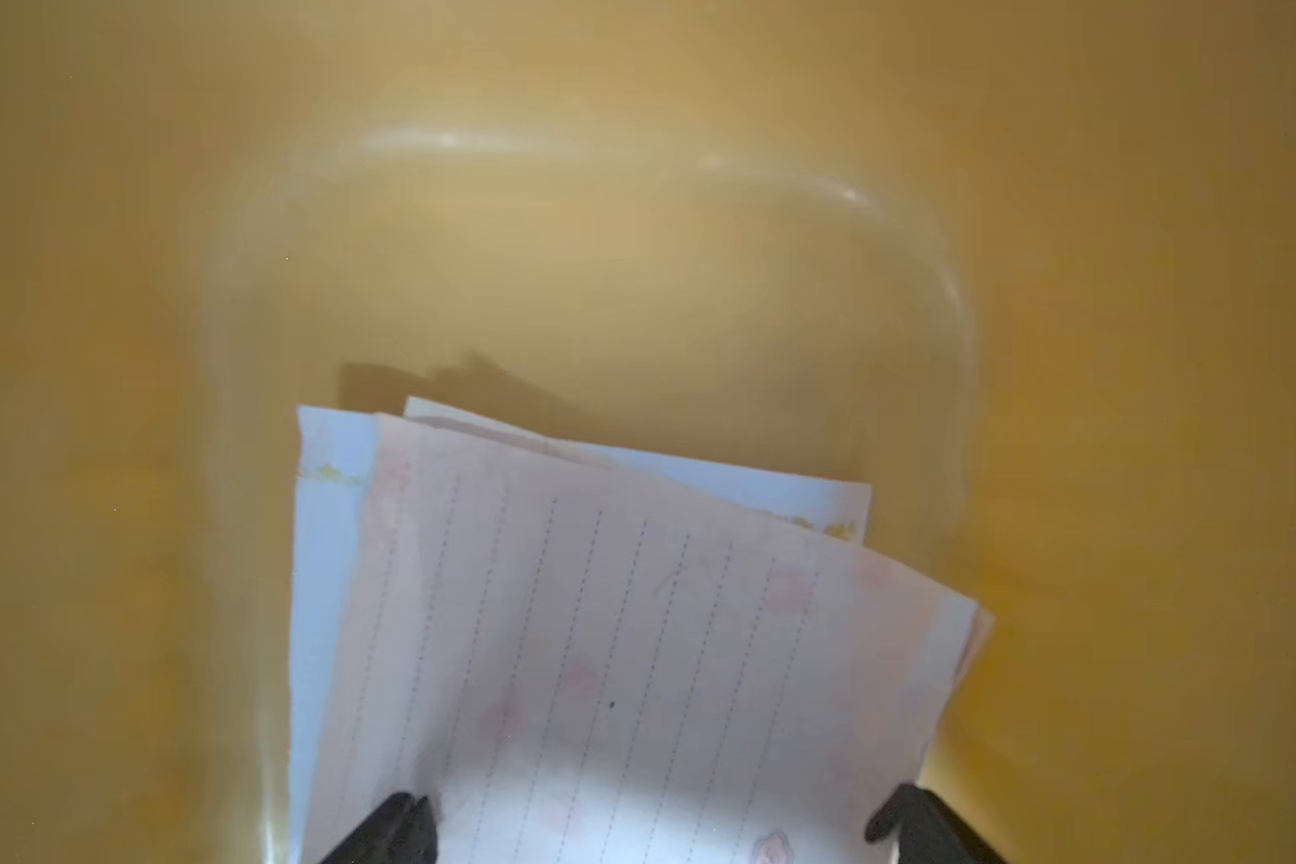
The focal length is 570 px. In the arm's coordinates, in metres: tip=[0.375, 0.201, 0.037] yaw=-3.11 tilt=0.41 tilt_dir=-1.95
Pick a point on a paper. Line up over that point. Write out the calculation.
Paper: at (651, 678)
Going straight down, the gripper lands at: (658, 782)
Error right in the image ≈ -0.001 m
Error up in the image ≈ 0.019 m
Image right, in the arm's axes = (cos(yaw), sin(yaw)) = (cos(-3.11), sin(-3.11)) = (-1.000, -0.032)
Image up, in the arm's axes = (-sin(yaw), cos(yaw)) = (0.032, -1.000)
Move = error right × image right + error up × image up = -0.001 × (-1.000, -0.032) + 0.019 × (0.032, -1.000) = (0.002, -0.019) m
Target = tip + move = (0.375, 0.201) + (0.002, -0.019) = (0.377, 0.182) m
Distance to move = √(0.002² + (-0.019)²) = 0.019 m
Lined up already (within 0.02 m)? 0.019 < 0.02, so yes
